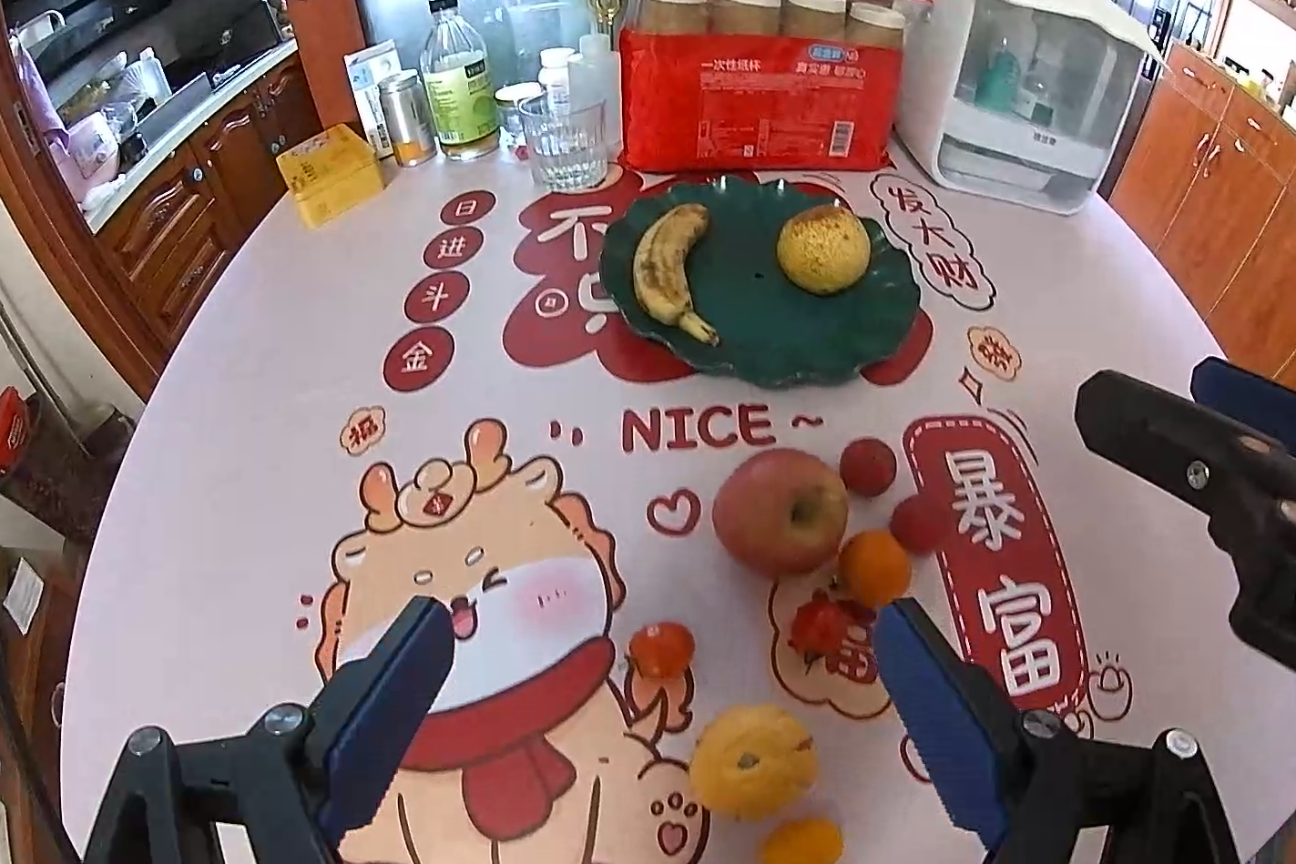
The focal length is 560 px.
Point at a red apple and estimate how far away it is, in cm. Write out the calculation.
Position in the image: (779, 515)
Edge pixels: (723, 482), (841, 541)
Span in pixels = √((841 - 723)² + (541 - 482)²) = 132 px
Physical span ≈ 6.2 cm
Distance = focal length · physical span / span in pixels = 560 · 6.2 / 132 = 26.3 cm
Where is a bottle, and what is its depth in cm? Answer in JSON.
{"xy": [455, 55], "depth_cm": 43.8}
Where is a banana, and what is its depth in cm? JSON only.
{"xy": [658, 272], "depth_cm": 34.9}
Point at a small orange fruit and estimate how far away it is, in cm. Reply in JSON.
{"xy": [875, 568], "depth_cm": 24.6}
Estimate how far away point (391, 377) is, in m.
0.356
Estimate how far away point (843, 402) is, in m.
0.340
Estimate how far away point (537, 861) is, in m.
0.200
